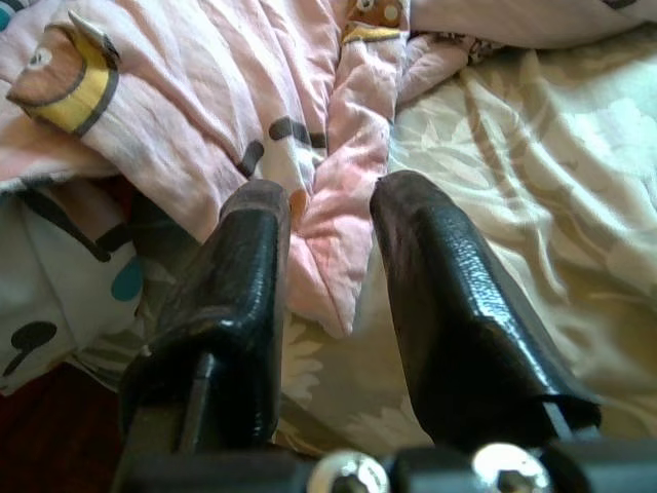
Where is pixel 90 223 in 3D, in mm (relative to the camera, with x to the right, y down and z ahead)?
(-118, -9, 207)

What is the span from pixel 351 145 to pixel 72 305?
0.182m

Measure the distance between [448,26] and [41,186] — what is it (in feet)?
0.975

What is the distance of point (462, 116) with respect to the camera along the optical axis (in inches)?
12.30

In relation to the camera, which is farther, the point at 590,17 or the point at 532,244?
the point at 590,17

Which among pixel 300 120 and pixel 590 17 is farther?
pixel 590 17

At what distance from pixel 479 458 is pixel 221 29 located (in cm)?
25.9

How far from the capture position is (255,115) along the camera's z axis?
0.232 m

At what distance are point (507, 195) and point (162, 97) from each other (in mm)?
213

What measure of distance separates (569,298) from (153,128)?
241 mm

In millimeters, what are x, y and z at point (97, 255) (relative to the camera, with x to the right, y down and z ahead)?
(-116, 7, 209)

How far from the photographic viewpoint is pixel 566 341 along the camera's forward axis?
22.5cm

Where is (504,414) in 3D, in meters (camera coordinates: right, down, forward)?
(0.031, 0.030, 0.070)

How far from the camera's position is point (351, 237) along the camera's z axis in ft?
0.779

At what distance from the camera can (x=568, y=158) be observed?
27.4 centimetres

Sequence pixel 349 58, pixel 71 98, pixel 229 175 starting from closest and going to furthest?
pixel 71 98 < pixel 229 175 < pixel 349 58

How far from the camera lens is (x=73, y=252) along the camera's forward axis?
7.83 inches

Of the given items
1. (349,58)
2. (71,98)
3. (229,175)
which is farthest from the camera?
(349,58)

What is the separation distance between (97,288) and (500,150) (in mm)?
270

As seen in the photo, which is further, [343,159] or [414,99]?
[414,99]

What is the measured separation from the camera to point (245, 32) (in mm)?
251

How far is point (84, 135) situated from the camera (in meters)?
0.180

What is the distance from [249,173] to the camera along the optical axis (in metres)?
0.229
